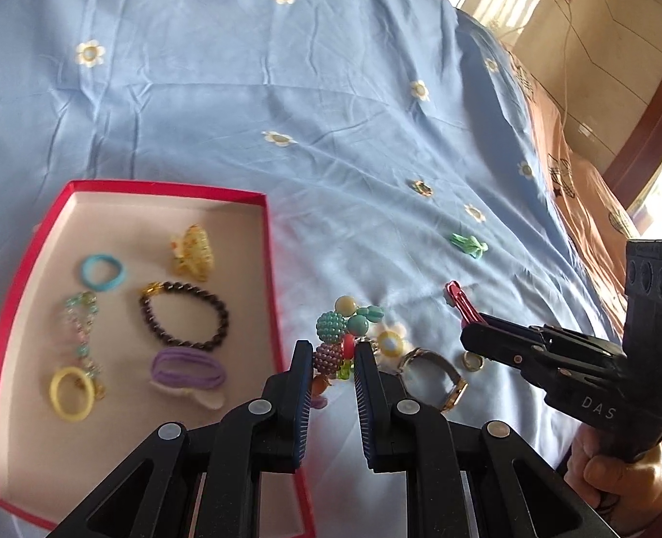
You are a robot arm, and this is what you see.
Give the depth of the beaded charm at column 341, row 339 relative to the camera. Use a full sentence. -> The z-distance from the camera to the beaded charm at column 341, row 339 is 12 cm.
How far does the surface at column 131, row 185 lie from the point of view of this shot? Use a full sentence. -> The camera sees the surface at column 131, row 185 at a depth of 23 cm.
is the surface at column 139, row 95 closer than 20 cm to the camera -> Nope.
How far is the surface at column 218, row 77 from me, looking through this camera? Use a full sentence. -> The z-distance from the camera to the surface at column 218, row 77 is 36 cm.
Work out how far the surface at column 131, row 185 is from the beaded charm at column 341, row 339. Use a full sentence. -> Between the surface at column 131, row 185 and the beaded charm at column 341, row 339, the distance is 25 cm.
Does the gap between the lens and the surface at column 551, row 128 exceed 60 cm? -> Yep.
